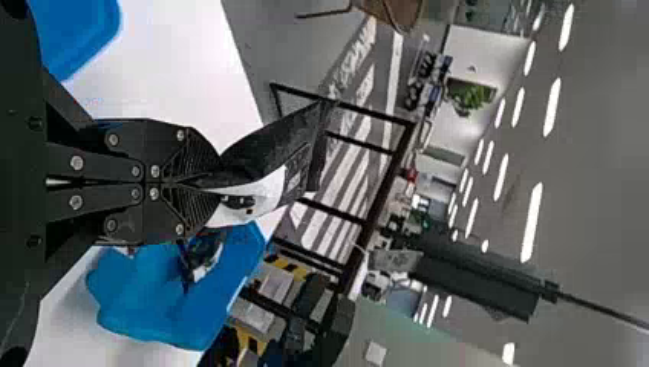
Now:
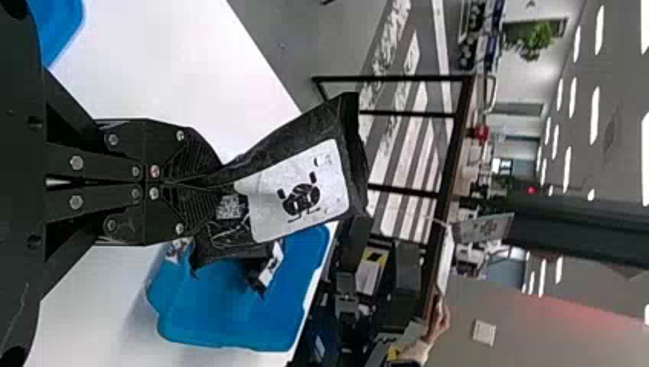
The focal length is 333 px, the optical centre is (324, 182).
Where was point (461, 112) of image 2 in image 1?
[400, 153]
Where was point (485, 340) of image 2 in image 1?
[375, 360]
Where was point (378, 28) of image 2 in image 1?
[342, 53]
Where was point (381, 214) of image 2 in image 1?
[305, 228]
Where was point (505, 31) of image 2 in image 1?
[448, 85]
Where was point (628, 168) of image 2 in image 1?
[516, 228]
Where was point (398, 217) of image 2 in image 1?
[319, 233]
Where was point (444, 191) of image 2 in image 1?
[371, 221]
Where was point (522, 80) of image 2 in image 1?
[452, 131]
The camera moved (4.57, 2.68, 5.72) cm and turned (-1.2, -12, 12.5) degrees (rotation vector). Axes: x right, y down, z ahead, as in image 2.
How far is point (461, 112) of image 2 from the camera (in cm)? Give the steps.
In image 1: (400, 153)
Lens distortion: small
With the camera's turn undone = (400, 153) rotated by (1.2, 12, -12.5) degrees = (468, 119)
Disparity in x = 468 − 461 = 7 px, too small to triangulate
Depth by eye ≈ 154.4 cm
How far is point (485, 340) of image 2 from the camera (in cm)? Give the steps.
In image 1: (375, 360)
Lens distortion: small
With the camera's turn undone = (375, 360) rotated by (1.2, 12, -12.5) degrees = (488, 339)
Disparity in x = 488 − 485 = 3 px, too small to triangulate
Depth by eye ≈ 213.3 cm
